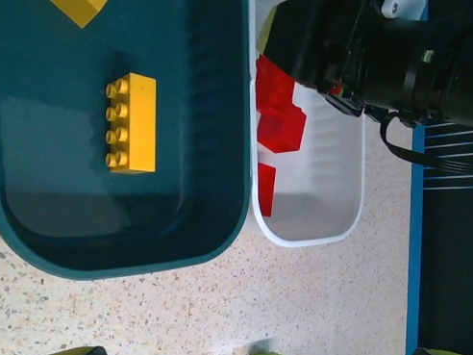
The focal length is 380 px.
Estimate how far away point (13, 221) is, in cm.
22.5
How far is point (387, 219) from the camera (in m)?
0.572
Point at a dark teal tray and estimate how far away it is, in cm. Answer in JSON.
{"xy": [84, 221], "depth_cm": 25.8}
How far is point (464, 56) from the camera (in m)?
0.206
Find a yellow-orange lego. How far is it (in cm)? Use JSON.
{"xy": [131, 113], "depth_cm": 24.6}
